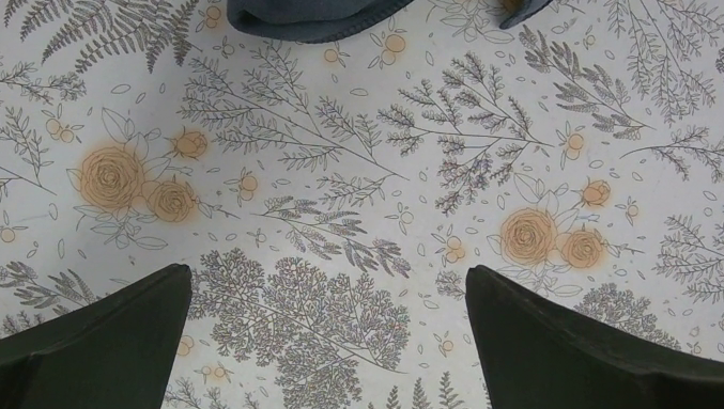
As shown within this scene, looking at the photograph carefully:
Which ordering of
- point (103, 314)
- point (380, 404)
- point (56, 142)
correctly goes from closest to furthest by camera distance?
point (103, 314)
point (56, 142)
point (380, 404)

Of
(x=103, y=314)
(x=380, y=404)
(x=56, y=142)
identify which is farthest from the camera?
(x=380, y=404)

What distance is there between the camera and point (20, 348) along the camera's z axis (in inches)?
3.02

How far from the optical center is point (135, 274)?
0.961 feet

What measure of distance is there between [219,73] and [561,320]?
0.841ft

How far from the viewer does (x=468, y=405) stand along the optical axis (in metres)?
0.325

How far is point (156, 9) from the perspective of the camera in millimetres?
282

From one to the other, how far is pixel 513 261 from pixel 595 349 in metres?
0.246

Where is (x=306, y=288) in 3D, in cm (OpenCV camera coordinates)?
(-3.8, 5.7, 30.6)

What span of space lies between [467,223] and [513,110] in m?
0.081

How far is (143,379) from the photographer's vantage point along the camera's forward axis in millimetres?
110

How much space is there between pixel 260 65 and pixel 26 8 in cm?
14.8

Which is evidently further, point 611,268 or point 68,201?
point 611,268

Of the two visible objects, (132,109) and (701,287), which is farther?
(701,287)

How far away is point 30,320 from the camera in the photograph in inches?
11.32

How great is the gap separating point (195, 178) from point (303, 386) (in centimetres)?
15.8

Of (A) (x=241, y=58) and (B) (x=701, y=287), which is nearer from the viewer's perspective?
(A) (x=241, y=58)

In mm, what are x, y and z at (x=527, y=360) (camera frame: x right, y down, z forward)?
(37, 35, 105)

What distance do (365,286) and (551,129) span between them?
6.45 inches

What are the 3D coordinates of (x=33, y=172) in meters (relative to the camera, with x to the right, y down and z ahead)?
(-0.210, -0.021, 0.281)

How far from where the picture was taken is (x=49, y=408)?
73mm

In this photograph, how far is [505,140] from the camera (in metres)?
0.314

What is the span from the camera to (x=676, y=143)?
328mm
